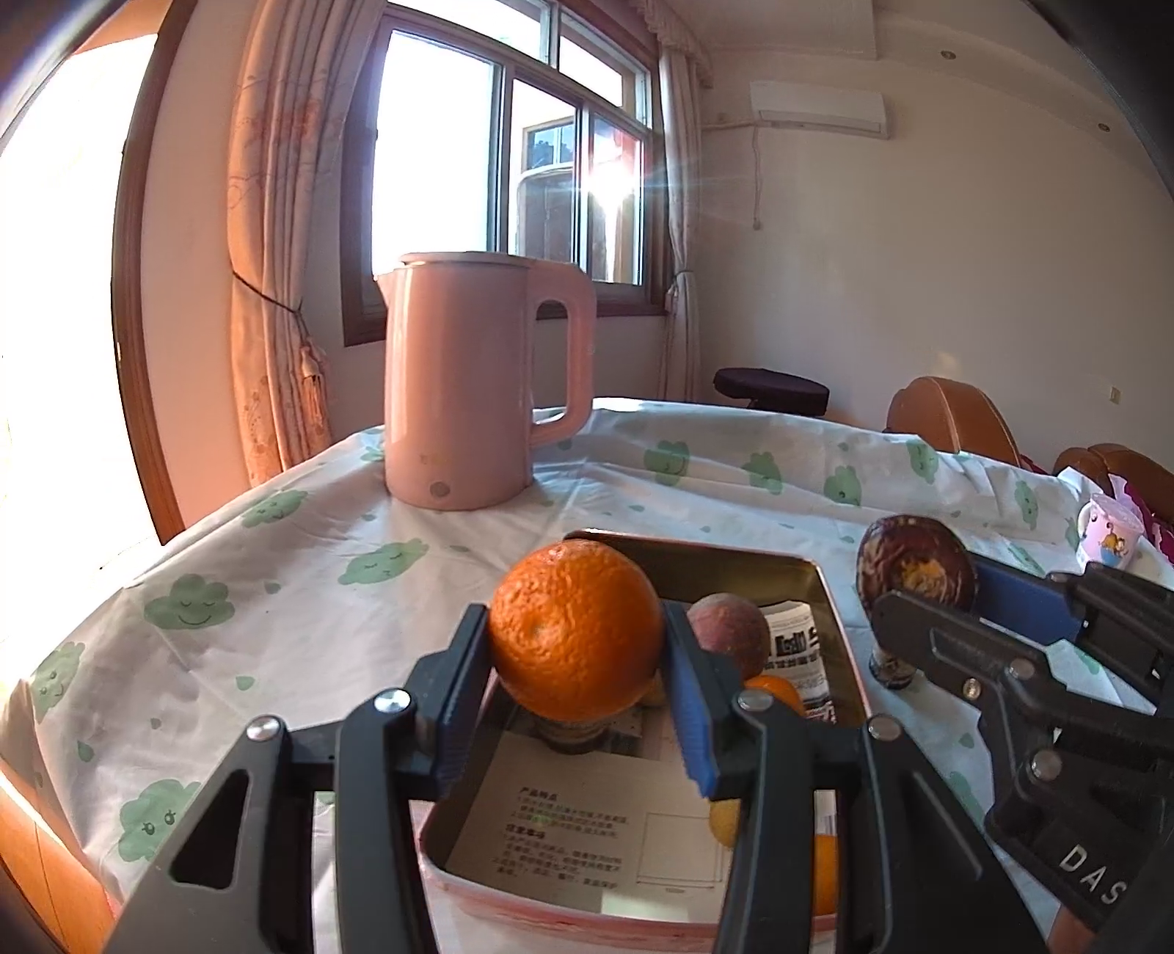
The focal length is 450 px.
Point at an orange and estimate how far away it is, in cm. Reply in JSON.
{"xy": [577, 627], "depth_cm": 9.7}
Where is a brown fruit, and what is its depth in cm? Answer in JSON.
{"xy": [727, 624], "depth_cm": 18.4}
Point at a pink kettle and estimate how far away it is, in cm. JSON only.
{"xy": [462, 432], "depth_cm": 35.5}
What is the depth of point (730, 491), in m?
0.394
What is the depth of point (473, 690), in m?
0.091
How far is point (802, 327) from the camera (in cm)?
213.3
